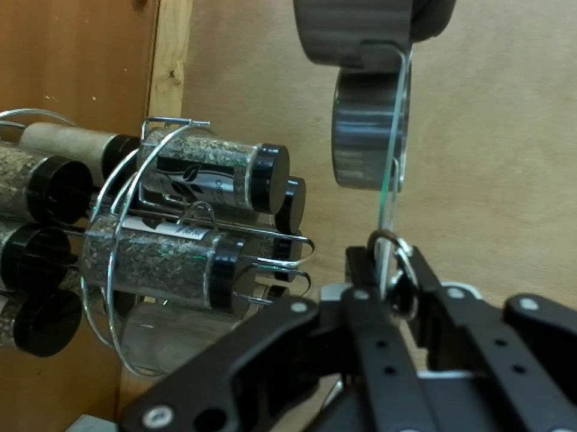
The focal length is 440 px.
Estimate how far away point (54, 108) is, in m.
0.383
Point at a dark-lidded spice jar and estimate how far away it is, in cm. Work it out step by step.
Position in the image: (2, 179)
Opposite edges: (7, 214), (22, 149)
Size in pixels = √((22 − 7)² + (214 − 149)²) = 67 px
Actual size ≈ 4.1 cm
Depth = focal length × actual size ÷ size in pixels = 440 × 4.1 ÷ 67 = 26.9 cm
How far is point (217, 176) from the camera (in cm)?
27.0
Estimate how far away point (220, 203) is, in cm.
28.7
